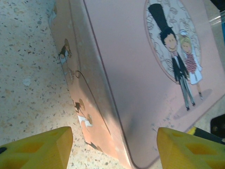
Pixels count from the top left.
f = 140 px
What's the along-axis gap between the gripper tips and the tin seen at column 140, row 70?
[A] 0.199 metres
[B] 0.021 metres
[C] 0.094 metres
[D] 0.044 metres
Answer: D
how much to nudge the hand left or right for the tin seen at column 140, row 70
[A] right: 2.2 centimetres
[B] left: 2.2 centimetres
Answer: A
